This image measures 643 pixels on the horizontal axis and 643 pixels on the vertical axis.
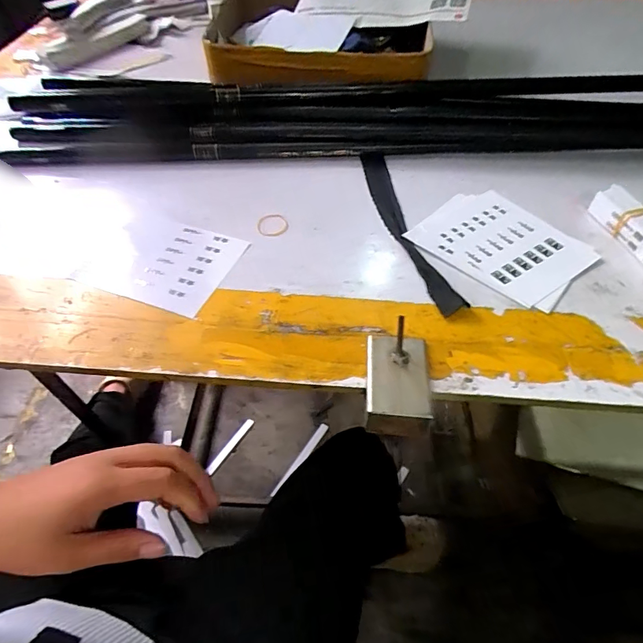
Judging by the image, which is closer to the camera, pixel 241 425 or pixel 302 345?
pixel 302 345

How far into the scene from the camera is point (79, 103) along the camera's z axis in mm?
642

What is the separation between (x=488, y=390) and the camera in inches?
15.29

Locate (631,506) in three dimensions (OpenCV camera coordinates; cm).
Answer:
(62.9, 37.6, 86.3)

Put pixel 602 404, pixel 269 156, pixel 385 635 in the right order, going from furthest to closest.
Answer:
pixel 385 635, pixel 269 156, pixel 602 404

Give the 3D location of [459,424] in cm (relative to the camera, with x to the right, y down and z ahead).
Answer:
(33.4, 24.8, 102.4)

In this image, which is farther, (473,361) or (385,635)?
(385,635)

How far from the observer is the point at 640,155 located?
1.990 ft

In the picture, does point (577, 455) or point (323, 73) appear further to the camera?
point (577, 455)

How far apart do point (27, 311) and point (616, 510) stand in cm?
108.4

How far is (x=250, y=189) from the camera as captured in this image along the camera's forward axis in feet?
1.918

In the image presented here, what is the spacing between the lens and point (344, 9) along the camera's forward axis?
0.851m

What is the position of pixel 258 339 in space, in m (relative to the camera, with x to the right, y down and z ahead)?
(-0.062, 0.018, 0.423)

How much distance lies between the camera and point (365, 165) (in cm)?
61.2

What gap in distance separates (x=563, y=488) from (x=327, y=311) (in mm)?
780

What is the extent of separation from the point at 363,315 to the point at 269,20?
28.25 inches

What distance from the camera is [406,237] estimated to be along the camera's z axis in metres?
0.510

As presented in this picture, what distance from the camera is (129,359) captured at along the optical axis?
1.336 ft

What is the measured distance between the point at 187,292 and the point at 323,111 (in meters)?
0.359

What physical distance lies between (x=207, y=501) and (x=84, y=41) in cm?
94.4

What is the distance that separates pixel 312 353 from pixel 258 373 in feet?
0.183

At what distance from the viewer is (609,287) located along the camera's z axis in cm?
46.1

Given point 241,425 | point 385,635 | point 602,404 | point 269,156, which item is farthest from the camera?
point 241,425
